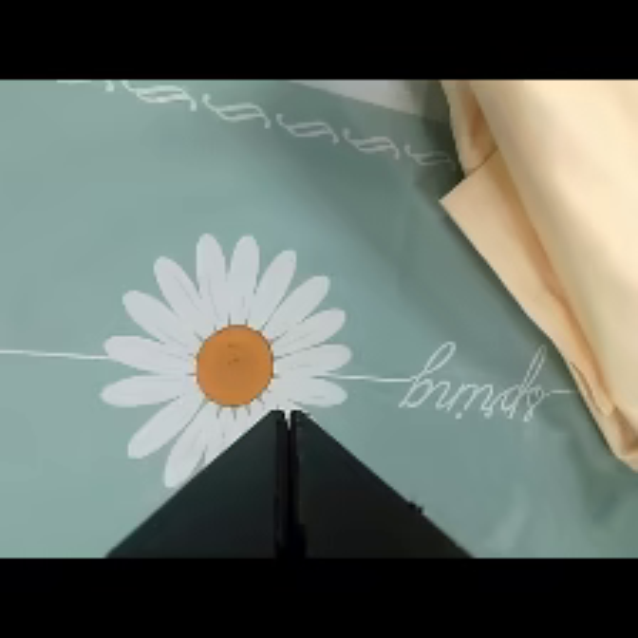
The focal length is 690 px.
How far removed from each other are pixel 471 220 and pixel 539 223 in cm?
3.5

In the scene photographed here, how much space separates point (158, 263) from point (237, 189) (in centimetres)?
4.9

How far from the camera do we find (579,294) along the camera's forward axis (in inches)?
12.92

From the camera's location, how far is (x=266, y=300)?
314 millimetres

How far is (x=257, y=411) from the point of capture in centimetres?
31.7

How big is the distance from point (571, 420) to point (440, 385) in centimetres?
9.8

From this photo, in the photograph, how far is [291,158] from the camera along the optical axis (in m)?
0.313

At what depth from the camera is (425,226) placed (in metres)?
0.346

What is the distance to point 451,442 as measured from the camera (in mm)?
366

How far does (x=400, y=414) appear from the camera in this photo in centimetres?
35.1

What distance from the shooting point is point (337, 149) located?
1.058ft

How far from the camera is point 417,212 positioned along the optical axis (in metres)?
0.344

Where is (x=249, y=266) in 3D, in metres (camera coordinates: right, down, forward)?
(-0.022, -0.029, 0.309)

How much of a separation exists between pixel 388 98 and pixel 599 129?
98mm

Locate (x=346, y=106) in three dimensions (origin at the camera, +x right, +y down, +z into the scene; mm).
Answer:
(23, -105, 322)

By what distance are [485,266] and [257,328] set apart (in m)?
0.133

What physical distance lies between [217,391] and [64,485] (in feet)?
0.248

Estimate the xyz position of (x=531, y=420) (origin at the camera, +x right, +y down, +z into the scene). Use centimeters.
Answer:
(13.3, 5.1, 38.8)
